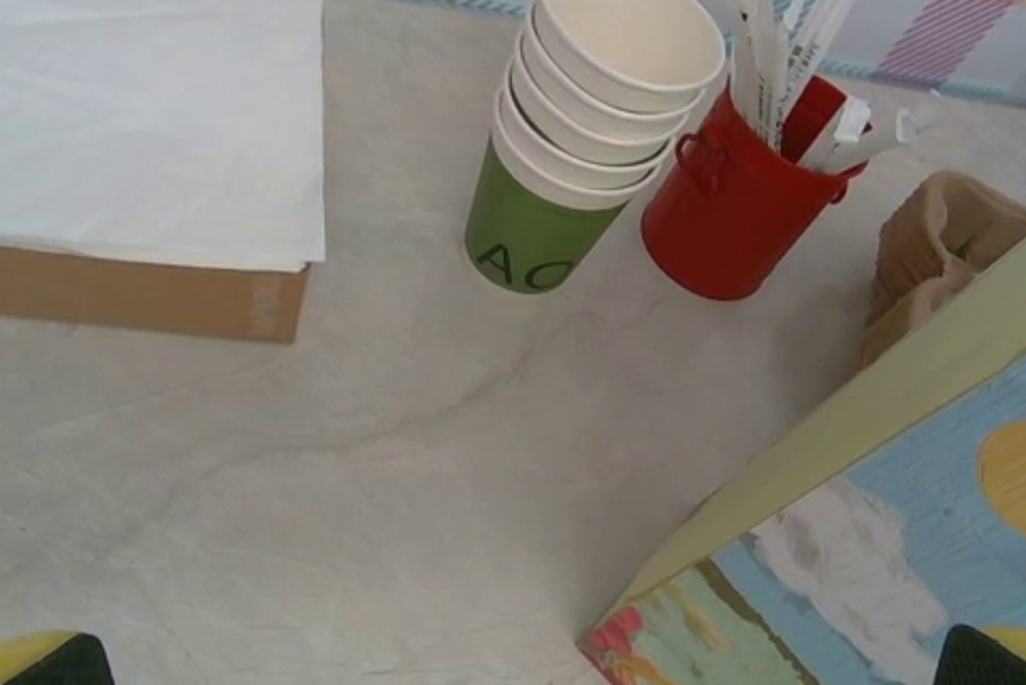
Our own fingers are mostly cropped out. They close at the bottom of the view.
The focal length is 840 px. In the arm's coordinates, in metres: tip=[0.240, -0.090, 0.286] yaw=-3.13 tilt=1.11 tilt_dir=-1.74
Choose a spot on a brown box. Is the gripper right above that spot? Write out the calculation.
Brown box: pixel (60, 280)
Going straight down, the gripper lands: below the image
Error right in the image ≈ -0.128 m
Error up in the image ≈ 0.211 m
Image right, in the arm's axes = (cos(yaw), sin(yaw)) = (cos(-3.13), sin(-3.13)) = (-1.000, -0.012)
Image up, in the arm's axes = (-sin(yaw), cos(yaw)) = (0.012, -1.000)
Move = error right * image right + error up * image up = -0.128 * (-1.000, -0.012) + 0.211 * (0.012, -1.000) = (0.131, -0.209) m
Target = tip + move = (0.240, -0.090) + (0.131, -0.209) = (0.371, -0.299) m
Length of the move = sqrt(0.131^2 + (-0.209)^2) = 0.247 m
Lined up (within 0.02 m)? 0.247 >= 0.02, so no
